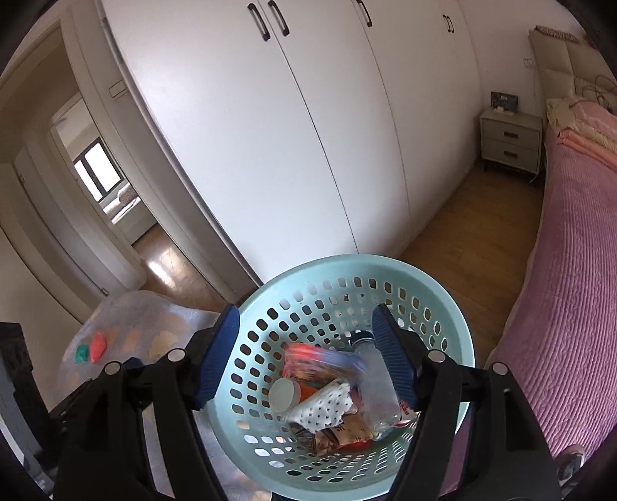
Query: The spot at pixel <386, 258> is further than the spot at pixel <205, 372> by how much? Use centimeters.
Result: 17.9cm
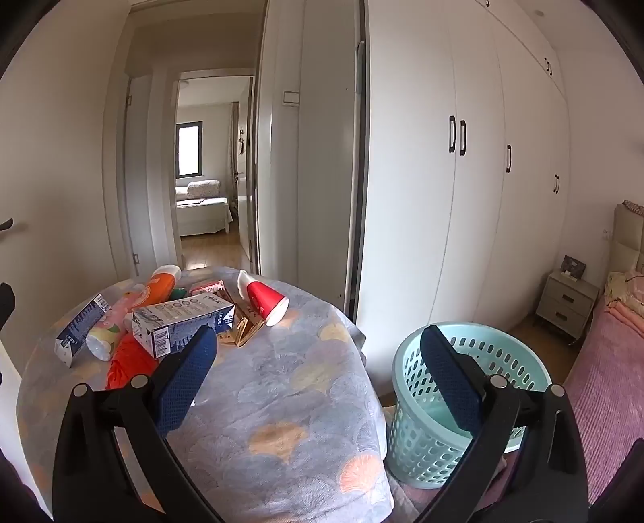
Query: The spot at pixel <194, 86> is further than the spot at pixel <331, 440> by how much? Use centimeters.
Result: 261.8cm
